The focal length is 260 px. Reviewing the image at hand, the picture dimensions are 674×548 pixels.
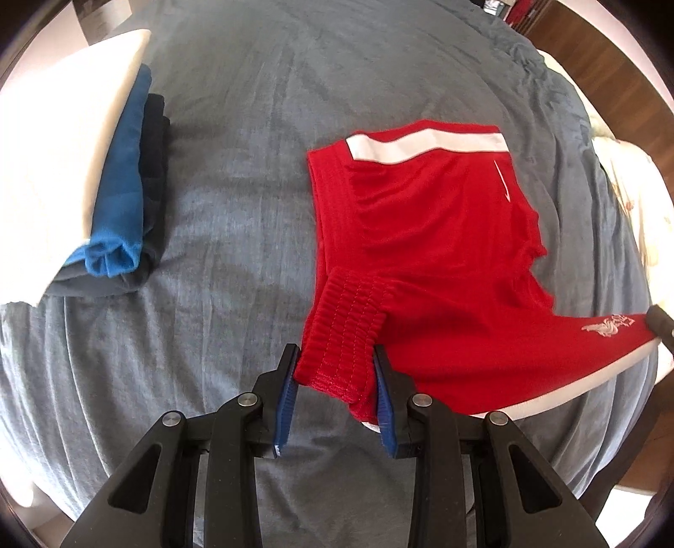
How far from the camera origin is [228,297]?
0.198 meters

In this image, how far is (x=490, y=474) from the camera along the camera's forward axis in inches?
1.82

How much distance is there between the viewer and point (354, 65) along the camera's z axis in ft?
0.899

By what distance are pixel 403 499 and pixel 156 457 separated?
0.726 ft

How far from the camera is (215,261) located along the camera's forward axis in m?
0.204

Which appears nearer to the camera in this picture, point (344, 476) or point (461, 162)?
point (344, 476)

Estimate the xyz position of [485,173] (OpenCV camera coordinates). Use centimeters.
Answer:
(18.3, -13.5, 25.2)

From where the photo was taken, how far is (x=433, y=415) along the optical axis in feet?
0.216

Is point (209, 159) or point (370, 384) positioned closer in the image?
point (370, 384)

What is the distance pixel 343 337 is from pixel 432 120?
30.1cm

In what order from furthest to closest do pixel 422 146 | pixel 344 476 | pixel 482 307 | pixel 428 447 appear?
pixel 422 146 → pixel 482 307 → pixel 344 476 → pixel 428 447

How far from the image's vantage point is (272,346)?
0.193m

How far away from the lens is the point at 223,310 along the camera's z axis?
195 millimetres

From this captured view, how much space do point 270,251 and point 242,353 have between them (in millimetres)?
85

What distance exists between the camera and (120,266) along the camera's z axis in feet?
0.444

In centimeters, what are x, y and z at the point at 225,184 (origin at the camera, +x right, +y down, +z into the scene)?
(-10.1, -9.5, 21.7)

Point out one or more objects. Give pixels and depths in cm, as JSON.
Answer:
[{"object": "grey bed cover", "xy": [252, 126], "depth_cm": 23.3}, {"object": "ribbed waistband", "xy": [349, 329], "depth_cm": 10.2}]

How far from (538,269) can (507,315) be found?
0.377 feet
